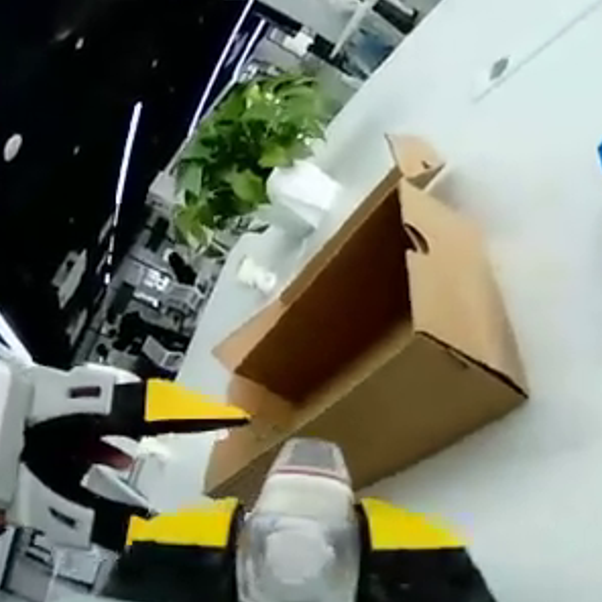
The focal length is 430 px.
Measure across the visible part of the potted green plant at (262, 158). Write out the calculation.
True size ~ 23.0 cm
Opposite edges: (177, 165), (309, 155)
Apparent size = sqrt((309 - 177)**2 + (165 - 155)**2) = 132 px
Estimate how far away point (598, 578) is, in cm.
12.1
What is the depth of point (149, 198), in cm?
528.6
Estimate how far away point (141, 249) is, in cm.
539.9
